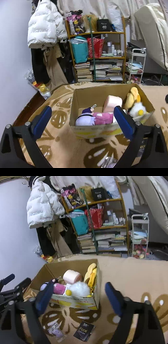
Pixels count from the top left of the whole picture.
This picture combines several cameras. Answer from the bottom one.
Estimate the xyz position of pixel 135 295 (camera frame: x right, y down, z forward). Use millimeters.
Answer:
(186, 125, 221)

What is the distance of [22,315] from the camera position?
244 mm

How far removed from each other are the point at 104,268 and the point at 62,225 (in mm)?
901

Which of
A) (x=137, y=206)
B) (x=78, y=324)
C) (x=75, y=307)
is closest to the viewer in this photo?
(x=78, y=324)

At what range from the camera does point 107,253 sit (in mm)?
1076

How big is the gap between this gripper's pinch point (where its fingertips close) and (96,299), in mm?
95

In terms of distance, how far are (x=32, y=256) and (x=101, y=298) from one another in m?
1.184

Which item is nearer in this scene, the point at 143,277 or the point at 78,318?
the point at 78,318

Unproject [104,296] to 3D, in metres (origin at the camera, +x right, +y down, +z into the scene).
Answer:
(0.077, 0.133, 0.263)

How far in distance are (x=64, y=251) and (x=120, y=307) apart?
115.2 cm

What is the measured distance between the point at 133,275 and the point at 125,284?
0.058 meters

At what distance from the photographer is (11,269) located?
76.3 centimetres

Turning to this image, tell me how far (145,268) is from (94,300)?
29.7 centimetres

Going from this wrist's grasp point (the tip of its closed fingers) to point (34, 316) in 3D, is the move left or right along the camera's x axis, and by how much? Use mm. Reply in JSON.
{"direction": "left", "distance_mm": 36}

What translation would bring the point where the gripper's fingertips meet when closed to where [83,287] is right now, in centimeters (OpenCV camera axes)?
(0.5, 3.2, 6.8)

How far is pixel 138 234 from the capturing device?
0.668 metres

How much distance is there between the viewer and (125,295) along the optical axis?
0.236 metres

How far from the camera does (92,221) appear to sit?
0.829 m

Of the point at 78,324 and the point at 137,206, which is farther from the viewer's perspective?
the point at 137,206

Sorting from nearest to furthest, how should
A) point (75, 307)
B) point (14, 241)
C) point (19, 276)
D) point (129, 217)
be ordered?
point (75, 307), point (129, 217), point (14, 241), point (19, 276)

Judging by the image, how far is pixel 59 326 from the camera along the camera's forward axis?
20.1 cm

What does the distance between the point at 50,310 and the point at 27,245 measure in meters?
1.089

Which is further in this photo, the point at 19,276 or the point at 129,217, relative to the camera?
the point at 19,276

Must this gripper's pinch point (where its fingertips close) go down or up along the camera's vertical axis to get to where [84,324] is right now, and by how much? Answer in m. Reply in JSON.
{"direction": "down", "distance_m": 0.154}

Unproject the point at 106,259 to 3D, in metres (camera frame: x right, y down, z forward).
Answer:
(0.122, -0.001, 0.421)

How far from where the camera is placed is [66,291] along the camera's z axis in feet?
0.587

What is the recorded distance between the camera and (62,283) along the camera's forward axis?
1.180ft
